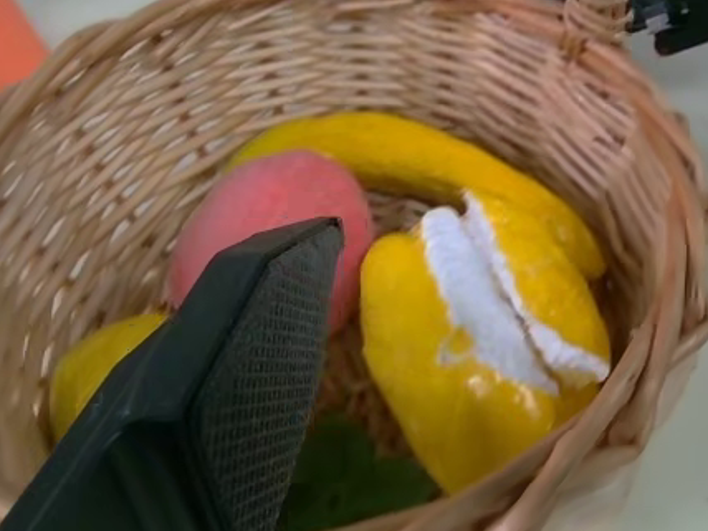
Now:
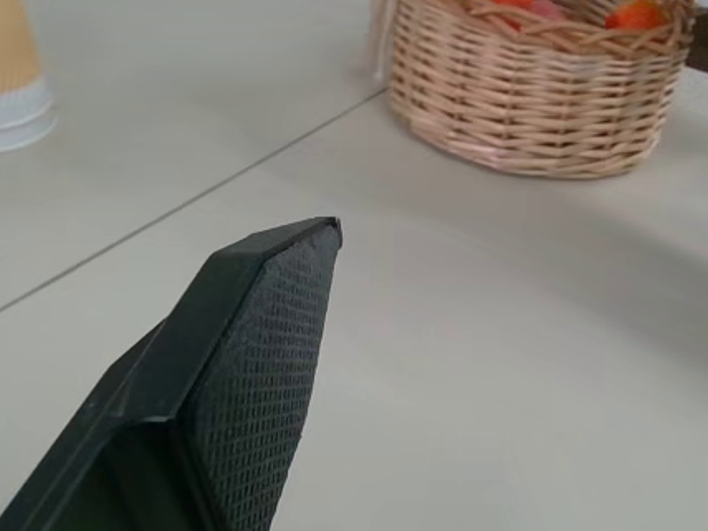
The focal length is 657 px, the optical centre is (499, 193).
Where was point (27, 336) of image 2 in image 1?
hidden
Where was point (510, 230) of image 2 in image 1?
hidden
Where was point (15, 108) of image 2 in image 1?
out of view
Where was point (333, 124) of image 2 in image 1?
out of view
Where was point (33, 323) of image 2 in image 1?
hidden
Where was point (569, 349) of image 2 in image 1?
out of view
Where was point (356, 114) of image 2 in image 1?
out of view
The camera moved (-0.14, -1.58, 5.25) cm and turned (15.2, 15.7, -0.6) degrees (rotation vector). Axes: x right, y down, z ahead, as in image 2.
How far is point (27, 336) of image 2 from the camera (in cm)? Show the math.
Same point in image 1: hidden, so can't triangulate
Depth ≈ 23.7 cm
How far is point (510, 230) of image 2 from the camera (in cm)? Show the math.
Same point in image 1: hidden, so can't triangulate
Depth ≈ 34.6 cm
